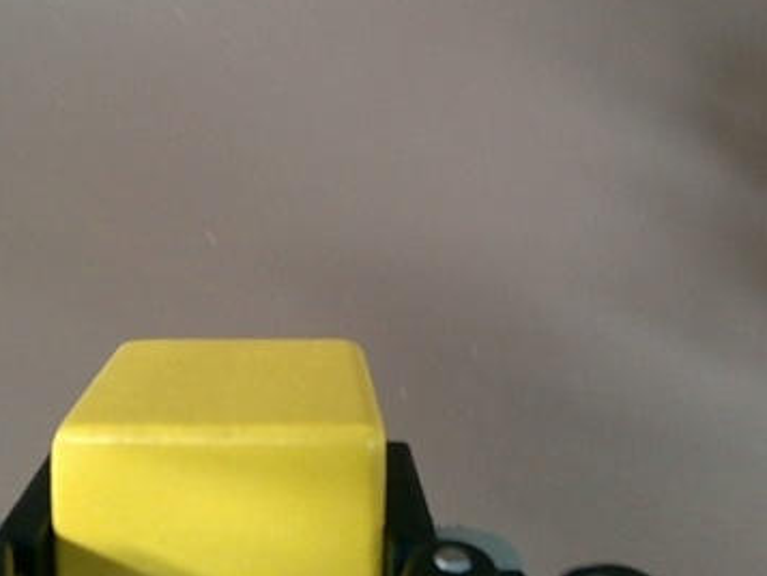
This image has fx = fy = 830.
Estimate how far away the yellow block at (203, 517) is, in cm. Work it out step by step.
Physical size ~ 5.1 cm
Edges: (54, 517), (381, 517)
Apparent size = 381 - 54 = 327 px
Depth = focal length * physical size / apparent size = 830 * 5.1 / 327 = 12.9 cm
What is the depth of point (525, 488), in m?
0.572
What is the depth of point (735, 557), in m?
0.577
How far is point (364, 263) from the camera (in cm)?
54.5
